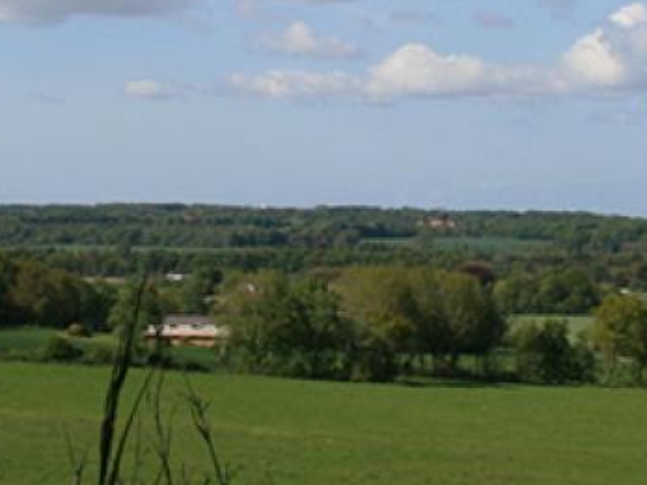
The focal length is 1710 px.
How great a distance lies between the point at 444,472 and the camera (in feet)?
170

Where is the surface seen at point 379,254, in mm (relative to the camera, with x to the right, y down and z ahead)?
(590, 122, 17741)

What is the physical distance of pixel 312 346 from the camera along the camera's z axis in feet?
195

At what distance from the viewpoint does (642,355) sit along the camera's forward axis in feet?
170

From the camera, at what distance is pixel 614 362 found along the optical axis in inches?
2156

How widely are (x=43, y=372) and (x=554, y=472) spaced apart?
32.5m

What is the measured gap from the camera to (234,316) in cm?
617

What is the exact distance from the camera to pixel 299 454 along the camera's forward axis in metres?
54.0

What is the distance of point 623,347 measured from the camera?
50280mm

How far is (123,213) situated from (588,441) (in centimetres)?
2735

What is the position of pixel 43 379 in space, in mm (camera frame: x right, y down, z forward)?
(-11828, 5794, 73263)

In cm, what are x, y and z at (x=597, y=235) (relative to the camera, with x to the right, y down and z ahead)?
(1018, -25, 6307)

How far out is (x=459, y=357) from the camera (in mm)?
68829

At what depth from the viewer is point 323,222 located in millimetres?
56318
